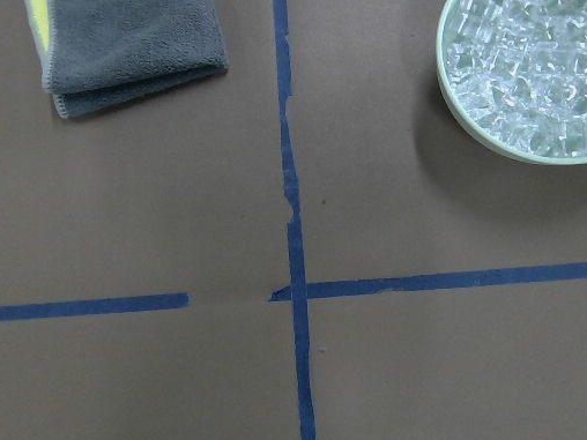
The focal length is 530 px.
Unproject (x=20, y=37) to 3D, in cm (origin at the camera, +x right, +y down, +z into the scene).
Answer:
(-19.7, -13.2, 38.0)

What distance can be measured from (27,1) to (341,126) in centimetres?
24.2

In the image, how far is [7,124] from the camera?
0.37 m

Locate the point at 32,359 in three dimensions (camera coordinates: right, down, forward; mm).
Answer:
(-171, 92, 352)

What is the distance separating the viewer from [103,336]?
0.35 metres

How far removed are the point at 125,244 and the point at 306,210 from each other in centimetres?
12.3

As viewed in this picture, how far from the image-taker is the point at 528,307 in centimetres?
33.8

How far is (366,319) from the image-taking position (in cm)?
34.3

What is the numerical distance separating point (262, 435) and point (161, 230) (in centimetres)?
14.7

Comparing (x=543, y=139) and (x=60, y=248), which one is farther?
(x=60, y=248)

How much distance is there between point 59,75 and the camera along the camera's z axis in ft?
1.14

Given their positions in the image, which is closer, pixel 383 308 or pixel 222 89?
pixel 383 308

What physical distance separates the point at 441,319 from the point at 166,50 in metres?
0.25

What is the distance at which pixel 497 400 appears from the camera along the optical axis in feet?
1.09

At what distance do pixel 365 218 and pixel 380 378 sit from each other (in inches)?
3.97

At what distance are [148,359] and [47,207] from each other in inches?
4.90

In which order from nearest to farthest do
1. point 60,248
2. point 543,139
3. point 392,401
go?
1. point 543,139
2. point 392,401
3. point 60,248

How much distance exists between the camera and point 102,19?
36.3cm

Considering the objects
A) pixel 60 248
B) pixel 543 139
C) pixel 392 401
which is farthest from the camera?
pixel 60 248

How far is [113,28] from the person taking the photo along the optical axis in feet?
1.19

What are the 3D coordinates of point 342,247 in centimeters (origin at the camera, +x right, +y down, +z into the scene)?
(3.2, 1.8, 34.9)

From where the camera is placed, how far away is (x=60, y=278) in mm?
357
